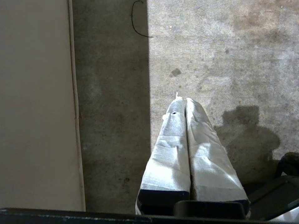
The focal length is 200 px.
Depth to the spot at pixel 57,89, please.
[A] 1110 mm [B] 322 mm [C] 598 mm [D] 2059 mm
B
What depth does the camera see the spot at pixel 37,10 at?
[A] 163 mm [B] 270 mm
B
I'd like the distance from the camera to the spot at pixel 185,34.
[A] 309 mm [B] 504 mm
B
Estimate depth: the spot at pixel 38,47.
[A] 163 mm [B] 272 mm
B
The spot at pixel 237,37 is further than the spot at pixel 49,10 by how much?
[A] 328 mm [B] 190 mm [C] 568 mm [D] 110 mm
B
